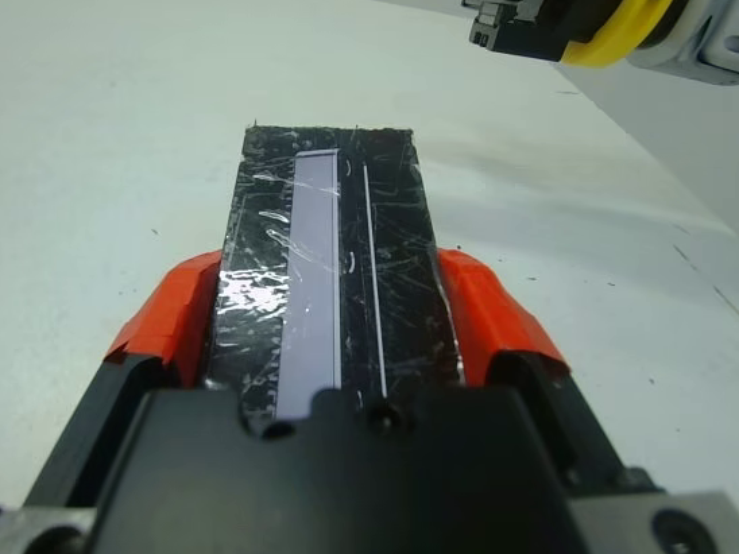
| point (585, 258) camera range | 18 cm |
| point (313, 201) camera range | 13 cm |
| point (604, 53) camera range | 17 cm |
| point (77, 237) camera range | 13 cm |
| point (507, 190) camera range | 22 cm |
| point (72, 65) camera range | 25 cm |
